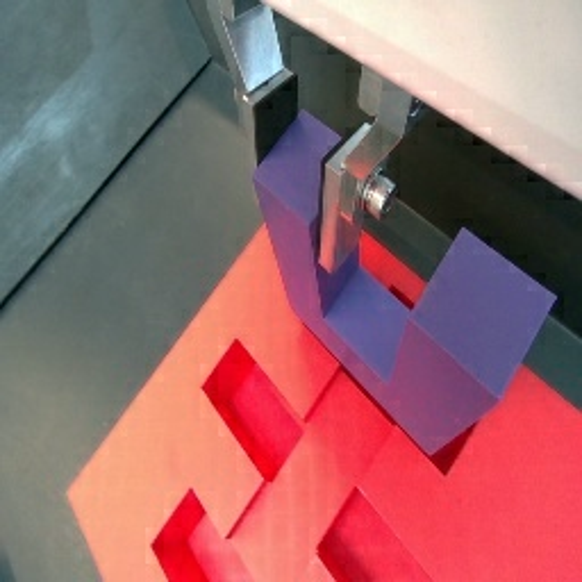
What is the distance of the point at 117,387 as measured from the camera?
1.014 feet

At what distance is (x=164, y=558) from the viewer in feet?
0.694

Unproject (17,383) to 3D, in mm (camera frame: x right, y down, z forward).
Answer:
(-255, 66, 335)

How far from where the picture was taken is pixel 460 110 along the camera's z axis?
0.222ft

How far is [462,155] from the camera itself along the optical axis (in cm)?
24.6

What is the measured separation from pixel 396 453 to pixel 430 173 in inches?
6.43

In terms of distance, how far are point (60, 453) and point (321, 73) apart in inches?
13.04

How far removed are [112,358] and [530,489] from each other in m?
0.315

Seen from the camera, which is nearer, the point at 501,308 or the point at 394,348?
the point at 501,308

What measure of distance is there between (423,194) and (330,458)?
17.4cm

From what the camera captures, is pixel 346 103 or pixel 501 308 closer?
pixel 501 308

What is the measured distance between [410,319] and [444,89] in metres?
0.055

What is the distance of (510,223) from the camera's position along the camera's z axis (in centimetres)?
24.2

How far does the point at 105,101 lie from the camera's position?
384mm

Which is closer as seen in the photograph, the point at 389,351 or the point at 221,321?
the point at 389,351

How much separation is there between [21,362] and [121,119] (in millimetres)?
215

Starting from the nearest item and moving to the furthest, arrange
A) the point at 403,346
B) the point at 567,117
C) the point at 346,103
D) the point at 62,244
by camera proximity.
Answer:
the point at 567,117
the point at 403,346
the point at 346,103
the point at 62,244

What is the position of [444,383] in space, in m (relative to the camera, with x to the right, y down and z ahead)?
(0.053, 0.023, 0.116)

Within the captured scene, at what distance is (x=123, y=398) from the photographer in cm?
30.4

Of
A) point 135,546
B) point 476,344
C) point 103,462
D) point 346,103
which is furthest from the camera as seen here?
point 346,103

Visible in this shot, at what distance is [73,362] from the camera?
0.328 metres

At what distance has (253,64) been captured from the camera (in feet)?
0.409

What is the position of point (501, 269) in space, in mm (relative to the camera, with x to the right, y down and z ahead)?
(67, -5, 109)
